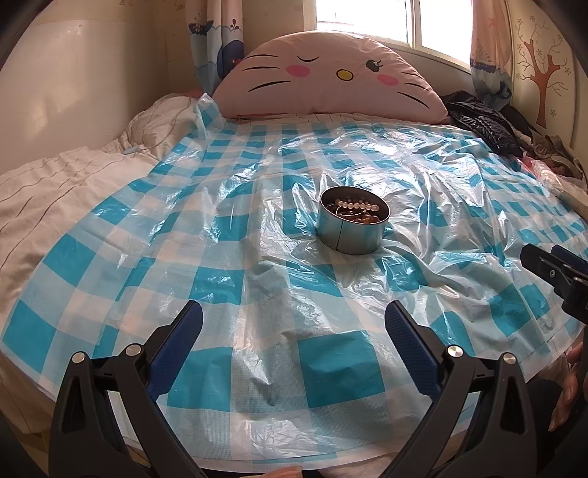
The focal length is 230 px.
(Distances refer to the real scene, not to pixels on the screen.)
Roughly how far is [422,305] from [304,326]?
0.428ft

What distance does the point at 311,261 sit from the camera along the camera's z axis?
270mm

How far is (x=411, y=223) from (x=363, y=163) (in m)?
0.234

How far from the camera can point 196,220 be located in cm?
32.1

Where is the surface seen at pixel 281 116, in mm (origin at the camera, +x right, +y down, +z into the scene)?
(-45, -525, 866)

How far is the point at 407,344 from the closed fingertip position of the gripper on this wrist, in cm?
7.1

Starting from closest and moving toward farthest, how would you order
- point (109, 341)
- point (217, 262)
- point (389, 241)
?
1. point (109, 341)
2. point (217, 262)
3. point (389, 241)

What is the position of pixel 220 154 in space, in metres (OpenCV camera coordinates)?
(-0.201, -0.238, 0.582)

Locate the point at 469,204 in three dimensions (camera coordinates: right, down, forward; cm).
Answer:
(32.4, -6.3, 31.7)

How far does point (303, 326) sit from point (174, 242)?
0.673 feet

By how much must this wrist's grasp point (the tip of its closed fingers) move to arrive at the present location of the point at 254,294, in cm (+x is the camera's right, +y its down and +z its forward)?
(-3.9, 2.2, 9.6)

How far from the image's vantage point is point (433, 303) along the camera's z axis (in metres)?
0.199

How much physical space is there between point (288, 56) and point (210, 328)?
1020 mm

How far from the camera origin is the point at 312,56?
732 mm

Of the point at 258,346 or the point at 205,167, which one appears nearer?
the point at 258,346

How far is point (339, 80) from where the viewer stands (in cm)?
76.6

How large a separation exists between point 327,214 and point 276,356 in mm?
180

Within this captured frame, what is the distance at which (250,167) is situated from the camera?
0.490m

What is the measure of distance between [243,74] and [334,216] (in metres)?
0.845

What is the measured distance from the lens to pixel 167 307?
19.0cm

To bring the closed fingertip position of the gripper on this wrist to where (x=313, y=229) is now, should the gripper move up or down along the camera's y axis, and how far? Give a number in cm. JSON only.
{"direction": "up", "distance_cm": 4.8}

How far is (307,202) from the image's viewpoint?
36.3 cm

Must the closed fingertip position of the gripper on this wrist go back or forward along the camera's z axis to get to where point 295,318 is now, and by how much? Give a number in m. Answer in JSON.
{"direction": "forward", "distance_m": 0.051}

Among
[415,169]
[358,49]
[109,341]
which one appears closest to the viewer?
[109,341]

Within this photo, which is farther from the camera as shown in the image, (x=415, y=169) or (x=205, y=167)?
(x=205, y=167)

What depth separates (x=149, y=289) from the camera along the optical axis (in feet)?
0.657

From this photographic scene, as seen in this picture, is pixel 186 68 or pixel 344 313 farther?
pixel 186 68
